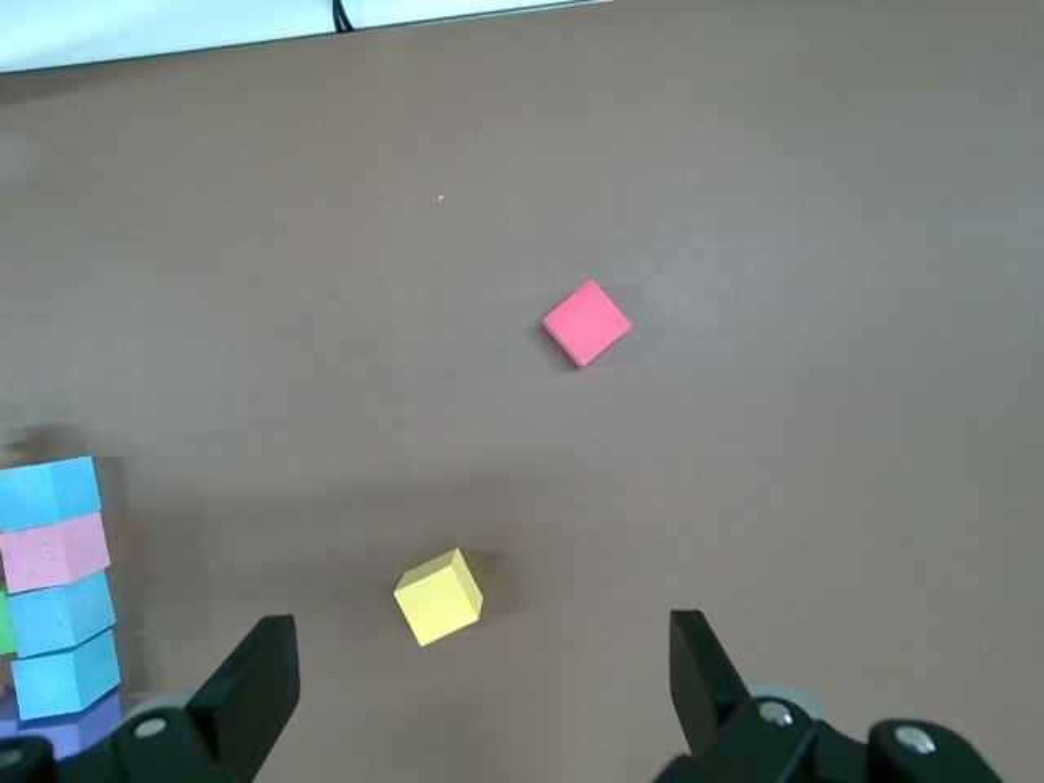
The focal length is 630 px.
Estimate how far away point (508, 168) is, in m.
0.644
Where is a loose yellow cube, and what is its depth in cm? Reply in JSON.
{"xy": [436, 597], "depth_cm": 60.0}
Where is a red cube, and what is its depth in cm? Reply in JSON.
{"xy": [588, 320], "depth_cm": 59.0}
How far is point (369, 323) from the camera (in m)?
0.654
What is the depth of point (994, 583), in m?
0.641
